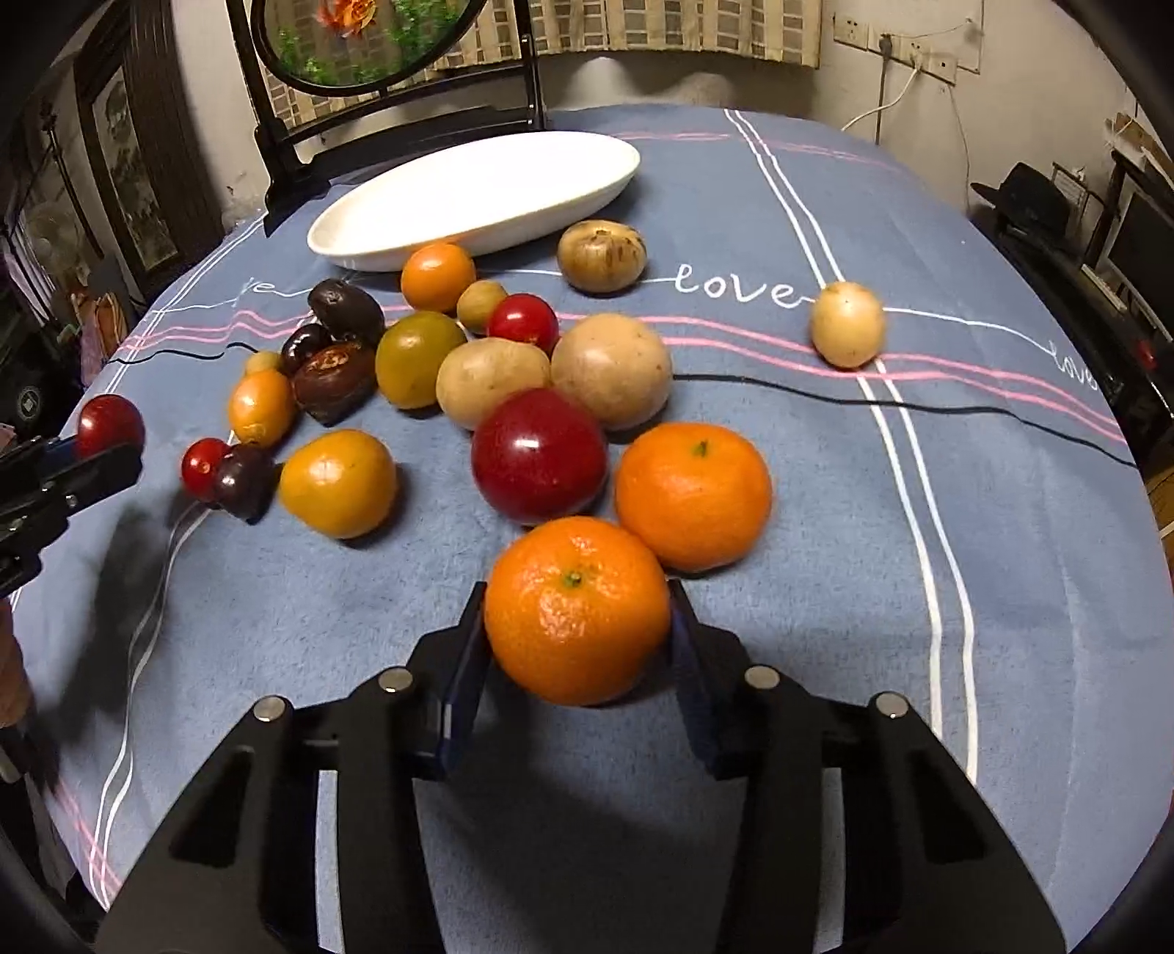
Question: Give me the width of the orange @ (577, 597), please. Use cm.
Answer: ~4.2 cm

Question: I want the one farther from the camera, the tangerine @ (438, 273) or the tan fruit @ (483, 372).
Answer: The tangerine

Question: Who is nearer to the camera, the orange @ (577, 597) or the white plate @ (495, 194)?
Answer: The orange

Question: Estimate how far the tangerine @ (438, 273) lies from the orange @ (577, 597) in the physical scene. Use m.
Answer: ~0.176 m

